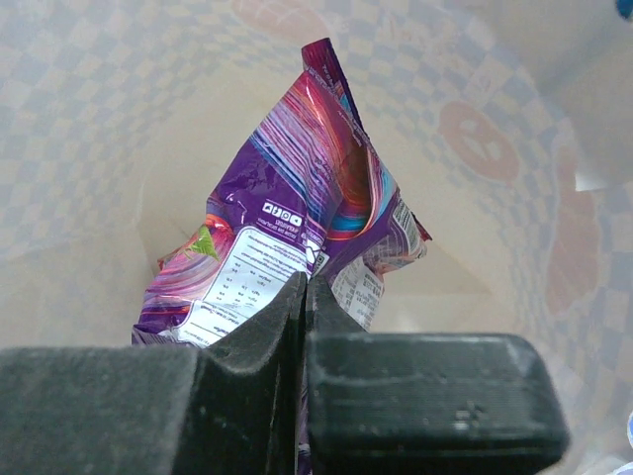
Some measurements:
how far away is the purple packet at 296,188 from the camera in this shot 15 centimetres.
Quick one: depth of point 423,291? Point 423,291 sits about 36 centimetres away.
Can you measure the purple packet at 296,188 to point 96,289? Best guess: 24 centimetres.
